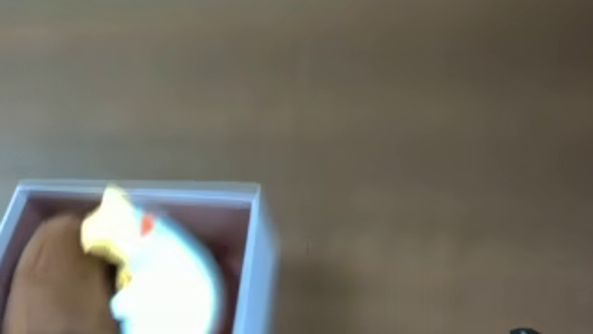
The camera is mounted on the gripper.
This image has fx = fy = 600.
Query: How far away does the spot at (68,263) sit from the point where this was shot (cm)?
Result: 40.1
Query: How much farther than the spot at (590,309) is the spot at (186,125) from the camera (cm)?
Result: 13.7
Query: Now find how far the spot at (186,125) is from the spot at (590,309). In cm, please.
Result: 36.0
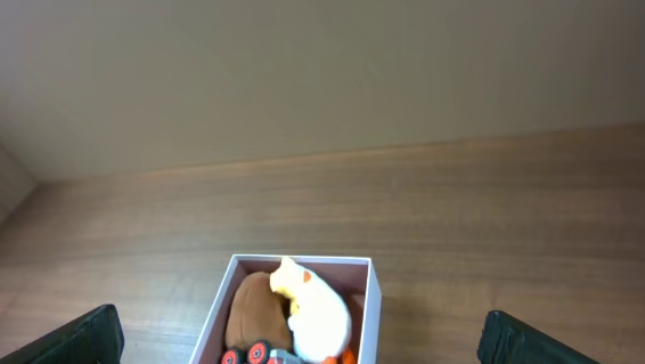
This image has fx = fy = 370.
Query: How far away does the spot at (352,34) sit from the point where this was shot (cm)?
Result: 57.9
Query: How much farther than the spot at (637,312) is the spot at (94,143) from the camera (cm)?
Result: 45.0
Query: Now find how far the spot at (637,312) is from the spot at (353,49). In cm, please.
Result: 49.4
